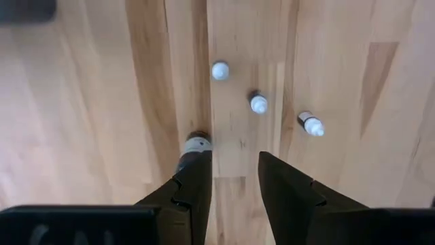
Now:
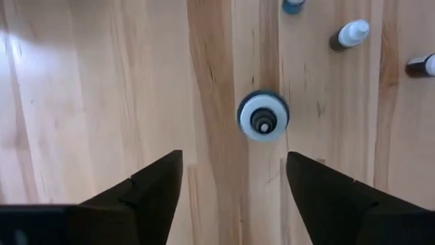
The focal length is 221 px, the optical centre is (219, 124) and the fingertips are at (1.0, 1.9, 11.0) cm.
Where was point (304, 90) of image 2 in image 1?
[230, 129]
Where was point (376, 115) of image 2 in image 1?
[279, 148]
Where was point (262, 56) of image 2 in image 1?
[197, 105]
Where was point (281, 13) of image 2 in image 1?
[212, 77]
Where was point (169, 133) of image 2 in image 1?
[128, 160]
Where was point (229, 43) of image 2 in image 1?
[171, 95]
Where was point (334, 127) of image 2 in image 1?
[252, 155]
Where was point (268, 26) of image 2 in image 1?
[201, 85]
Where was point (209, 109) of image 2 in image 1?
[158, 143]
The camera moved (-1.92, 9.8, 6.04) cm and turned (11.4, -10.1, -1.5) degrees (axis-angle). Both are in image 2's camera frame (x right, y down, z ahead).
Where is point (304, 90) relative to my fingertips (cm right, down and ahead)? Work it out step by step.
Same point in image 1: (230, 129)
Lens distortion: small
Corrected for the turn = (230, 129) rotated by (-11.4, 10.1, 1.5) degrees = (270, 175)
Disparity in y = 175 - 90 = 85 px
Pixels from centre = 175 - 124 = 51 px
Depth = (focal length · move down - pixels from centre · move ahead) / disparity = (221 · 9.8 - 51 · 6.04) / 85 = (2165.8 - 308.04) / 85 = 1857.76 / 85 = 21.9 cm
Right of the camera = (x - centre x) · depth / focal length = (304 - 219) · 21.9 / 221 = 8.4 cm
Down from the camera = (y - centre y) · depth / focal length = (90 - 124) · 21.9 / 221 = -3.4 cm
From the fingertips = (right, down, depth) - fingertips = (8.4, -3.4, 21.9) - (1.0, 1.9, 11.0) = (7.4, -5.3, 10.9) cm
Between the fingers? no
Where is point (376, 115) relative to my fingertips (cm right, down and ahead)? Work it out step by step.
Same point in image 1: (279, 148)
Lens distortion: small
Corrected for the turn = (279, 148) rotated by (-11.4, 10.1, 1.5) degrees = (326, 200)
Disparity in y = 200 - 115 = 85 px
Pixels from centre = 200 - 124 = 76 px
Depth = (focal length · move down - pixels from centre · move ahead) / disparity = (221 · 9.8 - 76 · 6.04) / 85 = (2165.8 - 459.04) / 85 = 1706.76 / 85 = 20.1 cm
Right of the camera ≈ 14.5 cm
Down from the camera ≈ -0.9 cm
From the fingertips = (right, down, depth) - fingertips = (14.5, -0.9, 20.1) - (1.0, 1.9, 11.0) = (13.5, -2.8, 9.1) cm
Between the fingers? no
